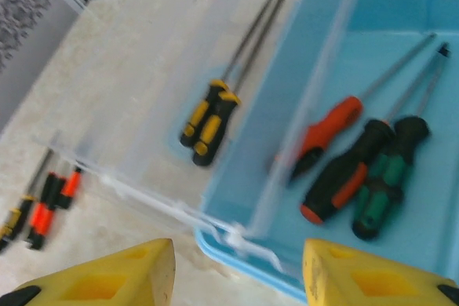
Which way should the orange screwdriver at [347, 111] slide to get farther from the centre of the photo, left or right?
right

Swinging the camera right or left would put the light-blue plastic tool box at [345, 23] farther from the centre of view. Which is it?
left

